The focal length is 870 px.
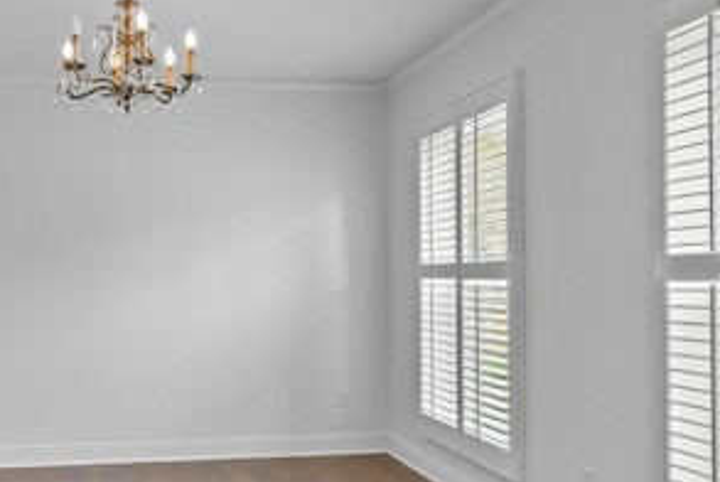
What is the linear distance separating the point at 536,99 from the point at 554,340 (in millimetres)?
1099

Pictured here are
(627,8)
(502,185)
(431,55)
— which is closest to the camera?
(627,8)

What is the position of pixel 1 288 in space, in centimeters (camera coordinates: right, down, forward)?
(-233, 31, 539)

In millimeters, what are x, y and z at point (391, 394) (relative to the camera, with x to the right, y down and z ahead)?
(198, 1063, 6162)

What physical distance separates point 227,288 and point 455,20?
2.27 m

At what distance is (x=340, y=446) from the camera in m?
6.06

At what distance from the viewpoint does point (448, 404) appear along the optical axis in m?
5.18

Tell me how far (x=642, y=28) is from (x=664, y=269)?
894mm

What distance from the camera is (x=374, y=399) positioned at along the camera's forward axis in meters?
6.18

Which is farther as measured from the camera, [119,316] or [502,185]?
[119,316]

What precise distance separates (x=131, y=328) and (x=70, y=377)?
1.70ft

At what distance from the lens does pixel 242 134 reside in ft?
19.6

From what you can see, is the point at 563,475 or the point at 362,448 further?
the point at 362,448

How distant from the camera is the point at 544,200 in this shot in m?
4.18

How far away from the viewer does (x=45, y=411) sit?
544 cm

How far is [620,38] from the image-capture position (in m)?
3.62

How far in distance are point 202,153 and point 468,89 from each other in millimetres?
1856

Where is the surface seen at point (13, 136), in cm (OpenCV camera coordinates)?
(-227, -69, 547)

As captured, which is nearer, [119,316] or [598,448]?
[598,448]

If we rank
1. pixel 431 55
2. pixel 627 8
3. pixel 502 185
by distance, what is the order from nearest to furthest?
1. pixel 627 8
2. pixel 502 185
3. pixel 431 55

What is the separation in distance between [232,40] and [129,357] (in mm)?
2185

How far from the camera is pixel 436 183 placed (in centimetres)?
539

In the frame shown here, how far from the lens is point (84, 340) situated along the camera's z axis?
554 centimetres
